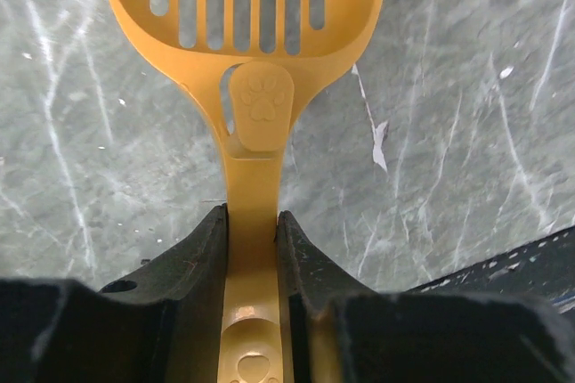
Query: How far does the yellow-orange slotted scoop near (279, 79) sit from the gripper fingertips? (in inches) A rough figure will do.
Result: Approximately 2 inches
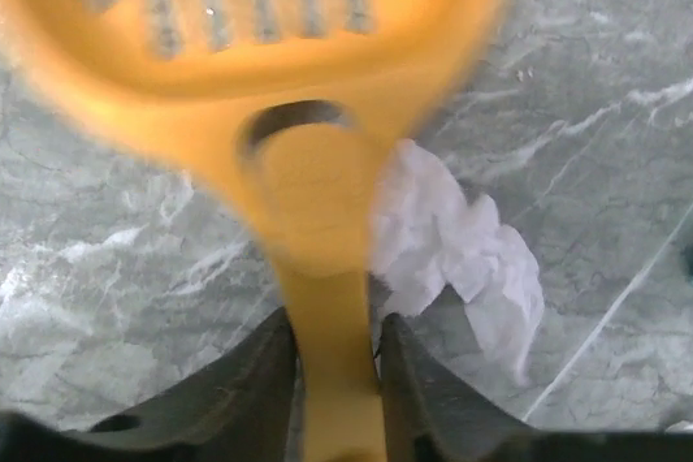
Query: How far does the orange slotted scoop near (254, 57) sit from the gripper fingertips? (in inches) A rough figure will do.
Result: Approximately 3 inches
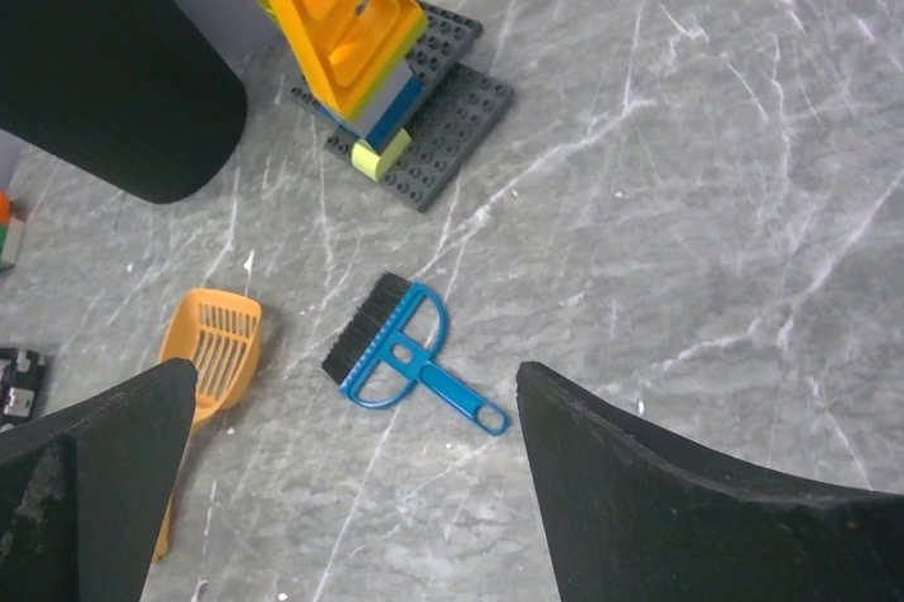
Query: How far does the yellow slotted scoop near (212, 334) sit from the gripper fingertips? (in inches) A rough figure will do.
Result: Approximately 16 inches
